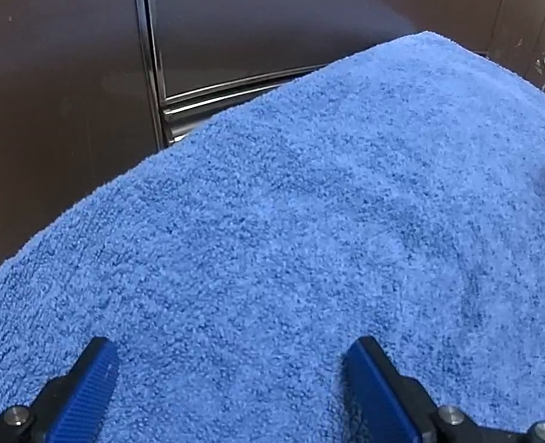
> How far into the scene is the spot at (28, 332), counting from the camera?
10.8 centimeters
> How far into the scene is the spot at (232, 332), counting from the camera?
11.9 centimeters
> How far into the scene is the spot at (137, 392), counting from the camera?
10.1 centimeters
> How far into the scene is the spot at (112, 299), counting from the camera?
12.2 centimeters
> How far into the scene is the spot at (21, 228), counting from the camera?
26.3 centimeters
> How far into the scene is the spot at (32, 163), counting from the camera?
23.6 centimeters
